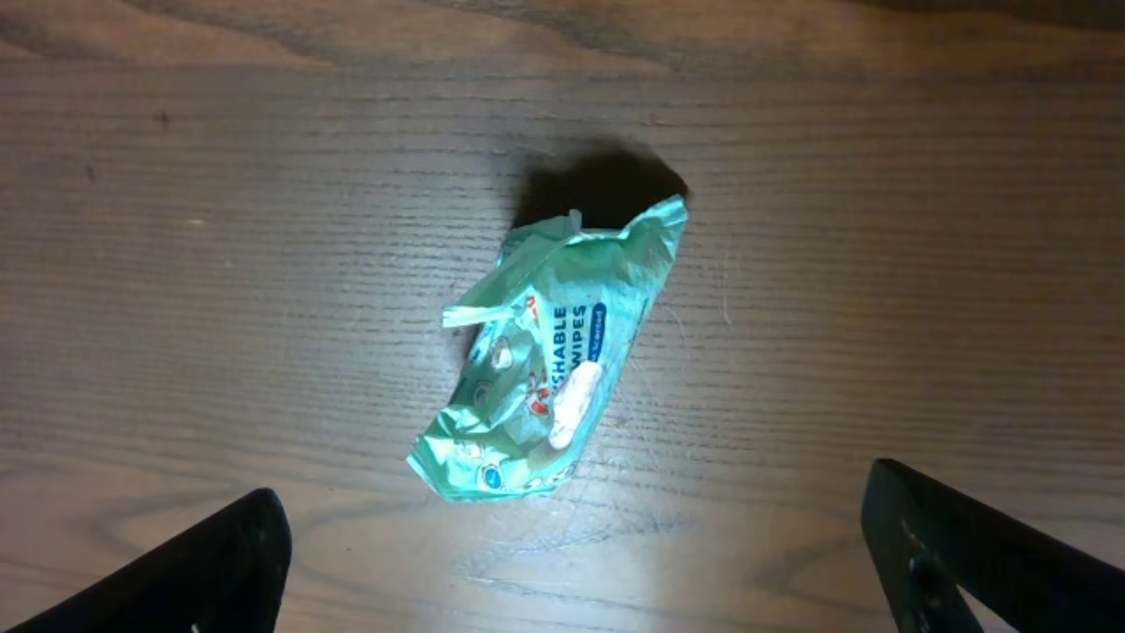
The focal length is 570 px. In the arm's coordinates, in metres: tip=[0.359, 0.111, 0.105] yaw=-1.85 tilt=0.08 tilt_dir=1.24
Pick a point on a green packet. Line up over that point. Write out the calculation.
Green packet: pixel (559, 305)
Spot straight below the gripper: (578, 336)
Offset right in the image ≈ -0.006 m
Offset up in the image ≈ 0.009 m
Image right, in the arm's axes = (cos(yaw), sin(yaw)) = (cos(-1.85), sin(-1.85)) = (-0.276, -0.961)
Image up, in the arm's axes = (-sin(yaw), cos(yaw)) = (0.961, -0.276)
Move = offset right * image right + offset up * image up = -0.006 * (-0.276, -0.961) + 0.009 * (0.961, -0.276) = (0.010, 0.003) m
New position = tip + move = (0.359, 0.111) + (0.010, 0.003) = (0.369, 0.114) m
Length of the move = sqrt(0.010^2 + 0.003^2) = 0.010 m
Lined up before the move (within 0.02 m)? 0.010 < 0.02, so yes
